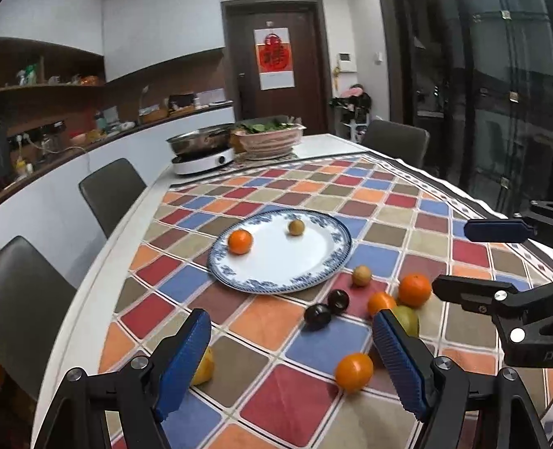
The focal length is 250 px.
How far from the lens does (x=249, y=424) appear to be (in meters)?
0.16

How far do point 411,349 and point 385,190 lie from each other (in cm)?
52.3

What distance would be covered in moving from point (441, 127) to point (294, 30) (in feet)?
5.57

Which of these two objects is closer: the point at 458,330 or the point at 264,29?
the point at 458,330

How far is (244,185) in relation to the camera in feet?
2.25

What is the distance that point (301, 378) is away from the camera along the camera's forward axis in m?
0.20

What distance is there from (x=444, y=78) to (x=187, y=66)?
2026 mm

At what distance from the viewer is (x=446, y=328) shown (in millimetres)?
211

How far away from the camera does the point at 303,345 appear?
0.23 metres

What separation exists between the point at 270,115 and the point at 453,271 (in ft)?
7.89

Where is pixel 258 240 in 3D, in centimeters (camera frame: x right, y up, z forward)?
(-3.0, -2.6, 41.5)

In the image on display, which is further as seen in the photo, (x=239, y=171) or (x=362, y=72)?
(x=362, y=72)

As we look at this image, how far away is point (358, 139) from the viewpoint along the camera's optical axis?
2144mm

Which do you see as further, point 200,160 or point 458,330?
point 200,160

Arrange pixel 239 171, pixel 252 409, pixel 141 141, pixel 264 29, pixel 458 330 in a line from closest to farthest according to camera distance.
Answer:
1. pixel 252 409
2. pixel 458 330
3. pixel 239 171
4. pixel 141 141
5. pixel 264 29

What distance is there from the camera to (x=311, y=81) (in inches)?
89.45

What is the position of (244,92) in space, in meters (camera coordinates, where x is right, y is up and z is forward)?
(-0.323, 1.286, 2.212)

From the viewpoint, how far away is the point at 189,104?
1.91 meters

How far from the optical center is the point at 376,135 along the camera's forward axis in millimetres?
946

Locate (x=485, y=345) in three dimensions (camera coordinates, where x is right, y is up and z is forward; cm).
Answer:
(22.1, -12.3, 17.5)

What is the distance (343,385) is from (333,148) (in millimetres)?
928

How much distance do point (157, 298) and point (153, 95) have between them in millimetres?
2200

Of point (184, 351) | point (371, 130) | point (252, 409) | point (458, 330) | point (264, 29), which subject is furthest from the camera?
point (264, 29)
